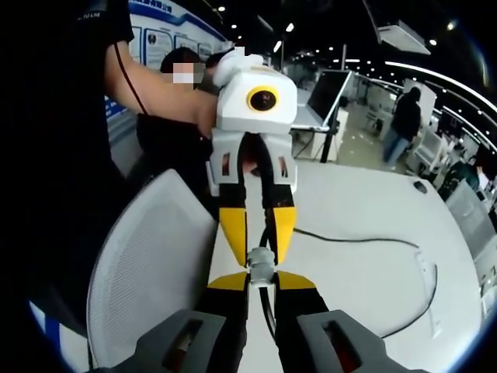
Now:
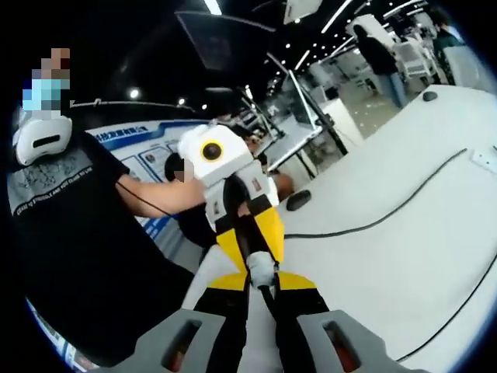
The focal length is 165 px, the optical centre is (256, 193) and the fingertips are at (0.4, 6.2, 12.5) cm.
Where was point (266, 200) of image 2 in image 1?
[289, 194]
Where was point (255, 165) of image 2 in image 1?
[287, 141]
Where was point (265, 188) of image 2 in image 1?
[292, 178]
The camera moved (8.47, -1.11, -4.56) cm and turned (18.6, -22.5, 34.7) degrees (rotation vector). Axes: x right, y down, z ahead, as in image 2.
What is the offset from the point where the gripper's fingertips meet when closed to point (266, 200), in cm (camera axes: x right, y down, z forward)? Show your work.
In image 1: (289, 194)
Lens distortion: small
Without the rotation = (289, 194) rotated by (-18.6, 22.5, -34.7) degrees = (376, 206)
Disparity in x = 376 - 266 = 110 px
Pixels from centre = 376 - 256 = 120 px
Depth = (focal length * move right - pixels from centre * move ahead) / disparity = (165 * 8.47 - 120 * (-4.56)) / 110 = (1397.55 - (-547.2)) / 110 = 1944.75 / 110 = 17.7 cm
Right of the camera = (x - centre x) * depth / focal length = (266 - 256) * 17.7 / 165 = 1.1 cm
Down from the camera = (y - centre y) * depth / focal length = (200 - 193) * 17.7 / 165 = 0.8 cm
From the fingertips = (right, down, depth) - fingertips = (1.1, 0.8, 17.7) - (0.4, 6.2, 12.5) = (0.7, -5.4, 5.2) cm
Between the fingers? no
